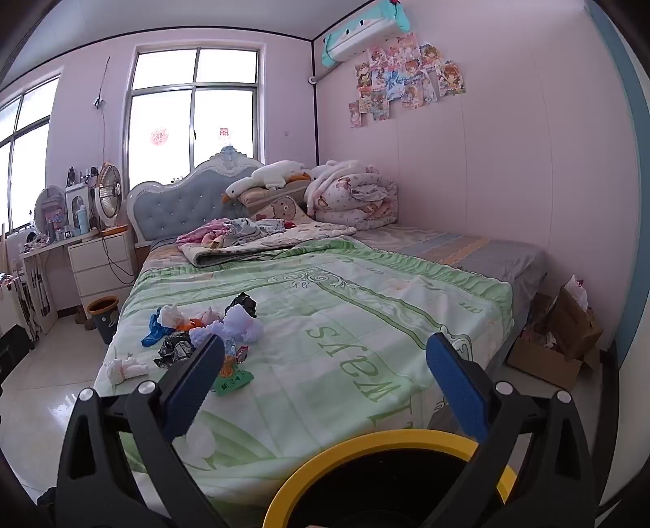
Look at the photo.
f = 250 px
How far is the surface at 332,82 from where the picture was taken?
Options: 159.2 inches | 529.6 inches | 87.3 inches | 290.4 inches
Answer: 87.3 inches
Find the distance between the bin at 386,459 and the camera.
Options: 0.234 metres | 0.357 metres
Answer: 0.234 metres
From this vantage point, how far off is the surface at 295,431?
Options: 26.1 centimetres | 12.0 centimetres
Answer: 26.1 centimetres
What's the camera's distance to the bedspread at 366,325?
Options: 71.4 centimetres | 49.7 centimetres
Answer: 49.7 centimetres
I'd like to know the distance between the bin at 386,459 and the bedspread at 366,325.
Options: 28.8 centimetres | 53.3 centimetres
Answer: 28.8 centimetres
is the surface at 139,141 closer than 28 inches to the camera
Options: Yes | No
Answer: No
